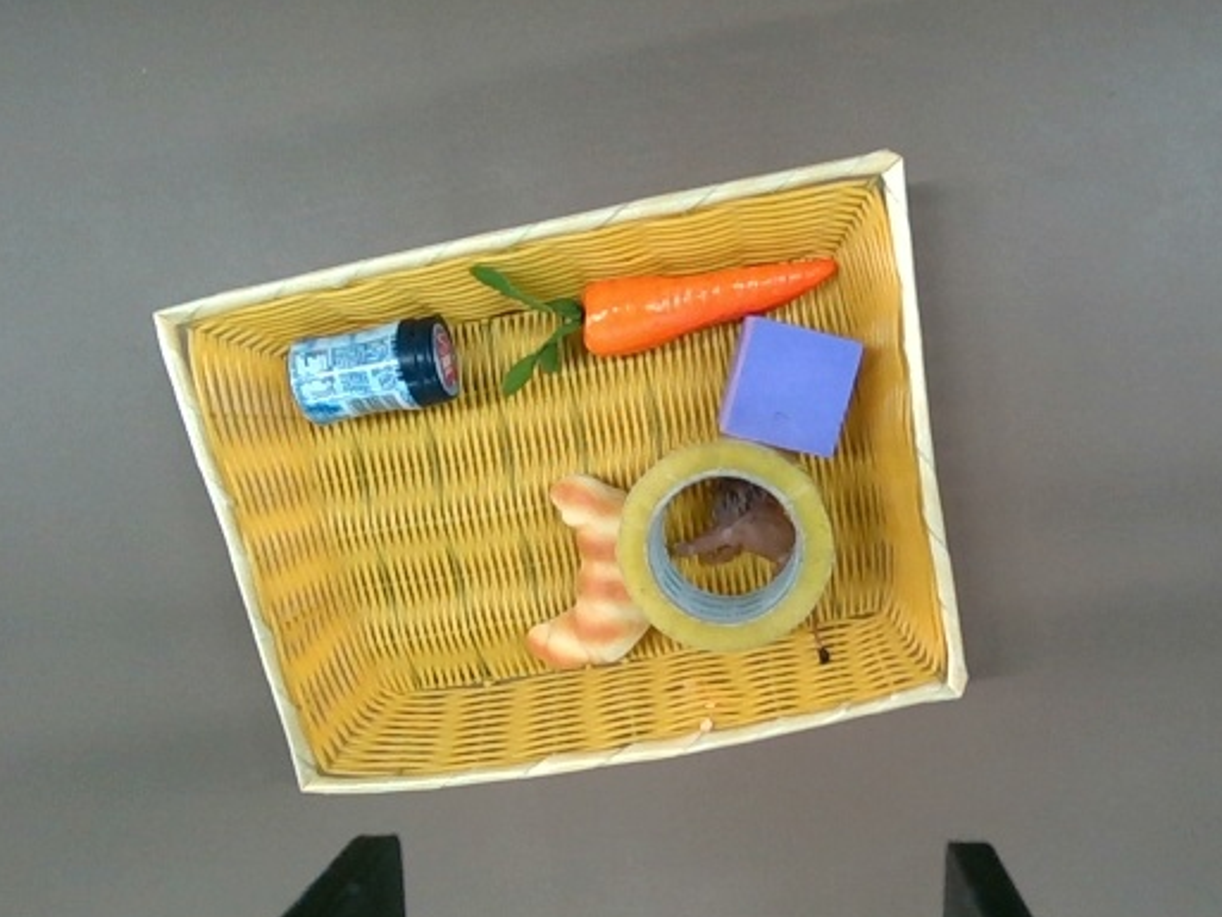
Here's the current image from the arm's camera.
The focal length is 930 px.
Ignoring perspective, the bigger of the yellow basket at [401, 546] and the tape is the yellow basket.
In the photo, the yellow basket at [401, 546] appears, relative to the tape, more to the left.
